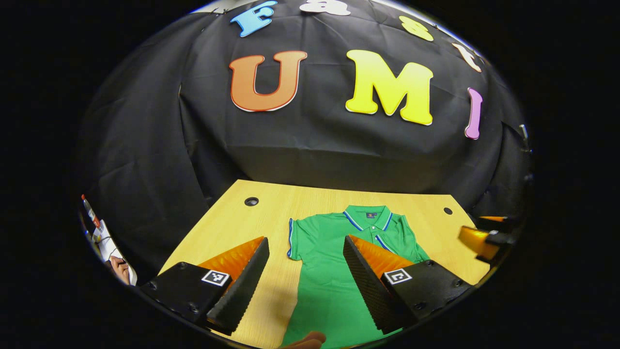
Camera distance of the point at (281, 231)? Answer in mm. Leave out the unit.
415

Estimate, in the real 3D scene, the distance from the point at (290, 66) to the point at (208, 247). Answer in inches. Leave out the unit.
27.0

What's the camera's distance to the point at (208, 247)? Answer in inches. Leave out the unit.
12.4

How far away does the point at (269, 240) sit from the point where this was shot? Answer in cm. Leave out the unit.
38.1

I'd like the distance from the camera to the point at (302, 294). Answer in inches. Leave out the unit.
9.3

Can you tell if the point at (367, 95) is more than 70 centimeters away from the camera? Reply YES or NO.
NO

